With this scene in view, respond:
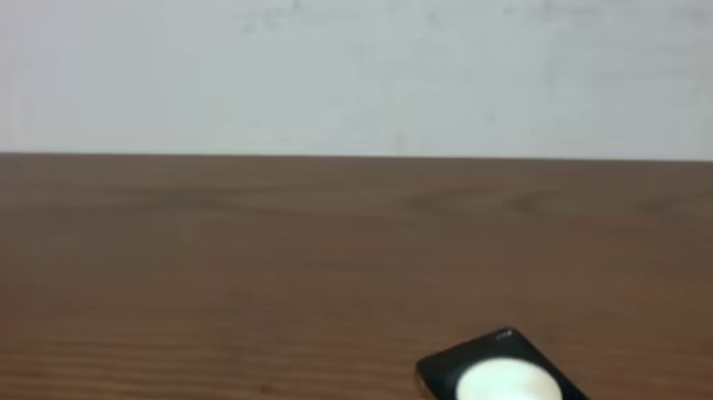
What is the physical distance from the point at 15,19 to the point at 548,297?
539 millimetres

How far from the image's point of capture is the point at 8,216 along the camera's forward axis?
0.555m

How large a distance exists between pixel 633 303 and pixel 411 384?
16.3cm

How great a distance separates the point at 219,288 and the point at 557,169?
332 millimetres

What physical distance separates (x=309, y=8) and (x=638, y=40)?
297mm

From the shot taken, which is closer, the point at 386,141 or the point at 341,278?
the point at 341,278

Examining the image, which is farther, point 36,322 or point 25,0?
point 25,0

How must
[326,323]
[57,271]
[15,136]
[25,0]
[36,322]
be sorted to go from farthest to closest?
1. [15,136]
2. [25,0]
3. [57,271]
4. [36,322]
5. [326,323]

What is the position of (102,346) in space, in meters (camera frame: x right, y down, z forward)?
(-0.151, 0.089, 0.386)

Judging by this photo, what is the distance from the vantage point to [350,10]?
56.6 centimetres

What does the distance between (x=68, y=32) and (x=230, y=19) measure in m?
0.153

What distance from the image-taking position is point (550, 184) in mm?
545

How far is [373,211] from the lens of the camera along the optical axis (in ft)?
1.707

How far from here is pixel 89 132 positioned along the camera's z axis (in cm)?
66.2

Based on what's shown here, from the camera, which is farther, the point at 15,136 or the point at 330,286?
the point at 15,136

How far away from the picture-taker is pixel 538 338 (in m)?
0.356

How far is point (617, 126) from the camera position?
57.3 cm

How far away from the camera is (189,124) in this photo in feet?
2.105

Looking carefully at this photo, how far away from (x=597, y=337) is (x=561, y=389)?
0.062 metres

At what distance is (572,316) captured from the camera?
372mm

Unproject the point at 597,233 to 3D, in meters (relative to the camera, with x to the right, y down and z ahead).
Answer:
(0.191, 0.026, 0.463)

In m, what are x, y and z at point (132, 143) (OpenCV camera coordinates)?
(-0.221, -0.055, 0.661)

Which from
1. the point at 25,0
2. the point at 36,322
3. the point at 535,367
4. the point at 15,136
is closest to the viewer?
the point at 535,367
